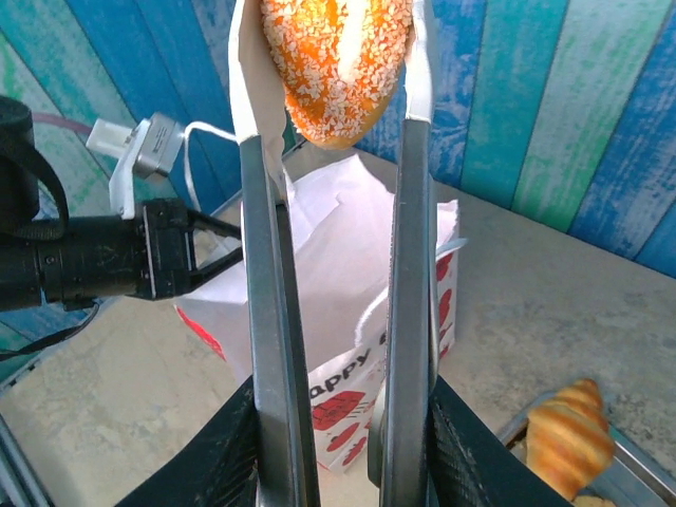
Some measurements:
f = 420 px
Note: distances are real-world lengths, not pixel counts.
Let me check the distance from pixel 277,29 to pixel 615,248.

~64.3 centimetres

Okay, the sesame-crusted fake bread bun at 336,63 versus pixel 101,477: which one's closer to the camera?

the sesame-crusted fake bread bun at 336,63

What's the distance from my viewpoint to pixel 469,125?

~63.8 centimetres

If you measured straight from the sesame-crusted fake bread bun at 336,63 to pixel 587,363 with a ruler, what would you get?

~51.6 centimetres

